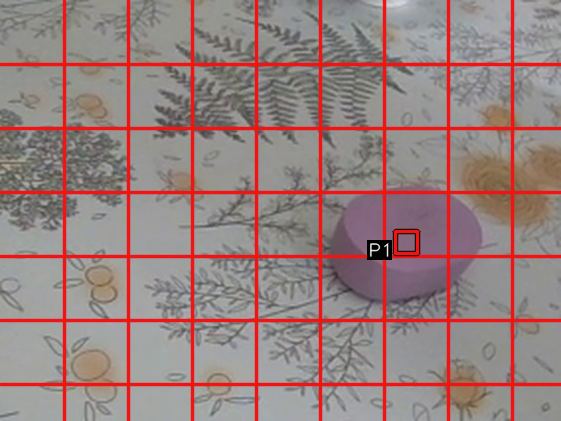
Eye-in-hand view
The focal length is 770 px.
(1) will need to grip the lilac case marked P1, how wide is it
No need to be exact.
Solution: approximately 6 centimeters
